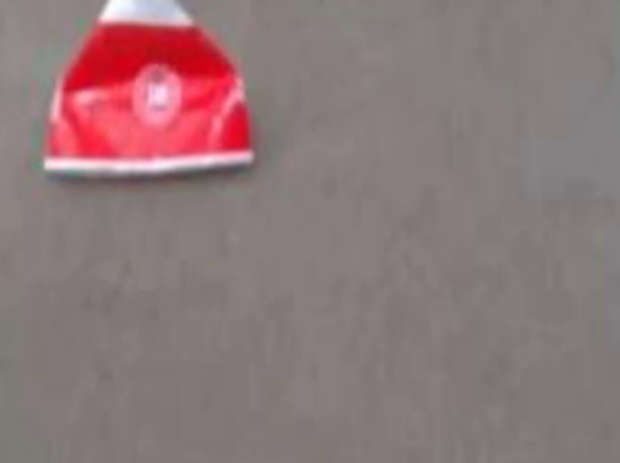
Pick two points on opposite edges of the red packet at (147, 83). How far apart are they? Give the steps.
Real size ≈ 14.4 cm
Edges: (60, 87), (241, 80)
Size in the image = √((241 − 60)² + (87 − 80)²) = 181 px
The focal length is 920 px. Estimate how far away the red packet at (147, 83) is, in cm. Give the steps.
Depth = focal length × real size ÷ size in the image = 920 × 14.4 ÷ 181 = 73.2 cm
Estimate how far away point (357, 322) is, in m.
0.61
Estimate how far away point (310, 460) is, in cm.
55.1
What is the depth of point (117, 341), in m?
0.61
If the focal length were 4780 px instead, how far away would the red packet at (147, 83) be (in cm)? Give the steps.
Depth = focal length × real size ÷ size in the image = 4780 × 14.4 ÷ 181 = 380.3 cm
